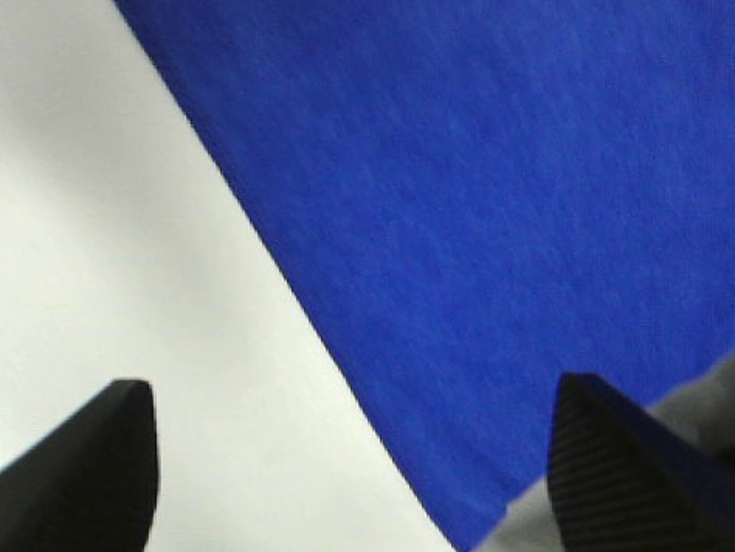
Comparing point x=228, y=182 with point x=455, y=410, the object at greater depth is point x=455, y=410.
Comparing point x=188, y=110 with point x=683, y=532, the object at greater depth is point x=188, y=110.
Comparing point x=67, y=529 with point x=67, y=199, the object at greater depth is point x=67, y=199.
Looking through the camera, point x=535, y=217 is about 0.27 m away.
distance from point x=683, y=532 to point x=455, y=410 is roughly 0.22 m
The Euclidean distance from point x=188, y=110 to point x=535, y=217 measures 0.13 m.
